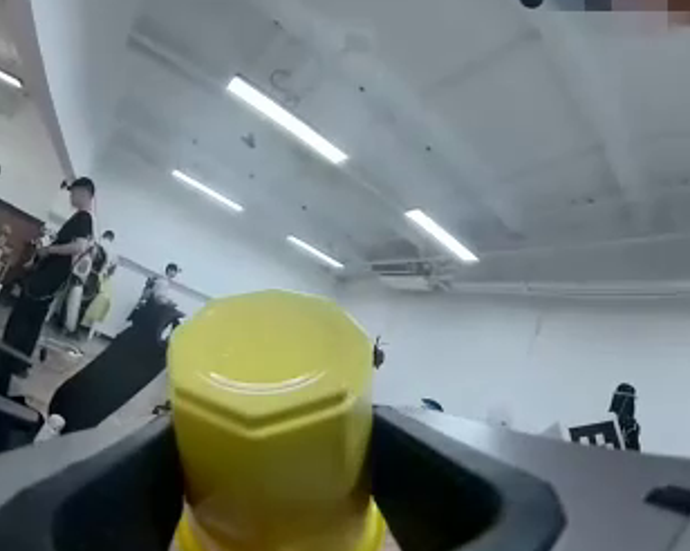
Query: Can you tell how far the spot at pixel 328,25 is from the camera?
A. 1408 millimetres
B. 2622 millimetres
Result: B.
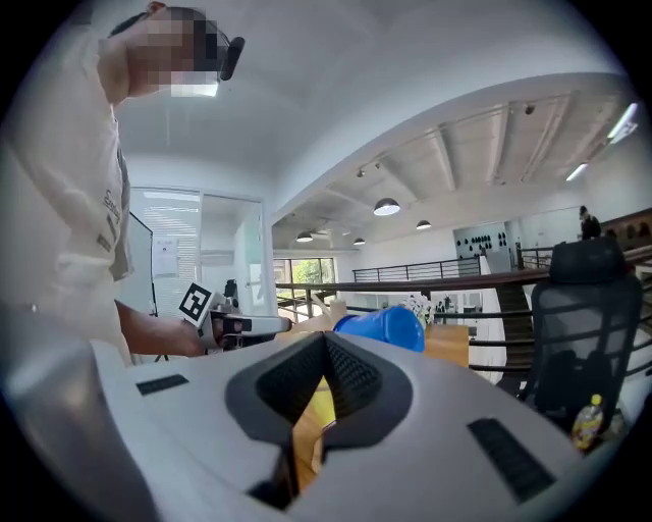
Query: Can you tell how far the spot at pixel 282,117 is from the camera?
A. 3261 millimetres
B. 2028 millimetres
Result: B.
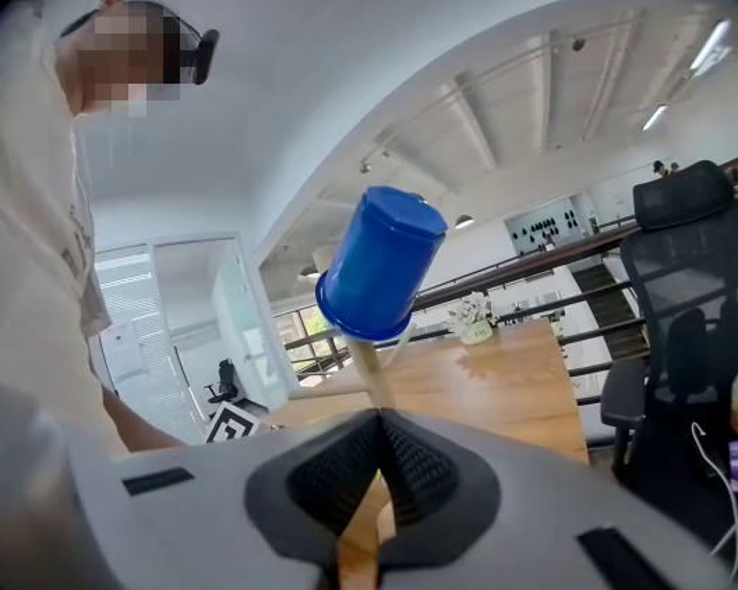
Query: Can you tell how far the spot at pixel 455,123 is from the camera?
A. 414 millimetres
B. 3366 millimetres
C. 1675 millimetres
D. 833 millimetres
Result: B.
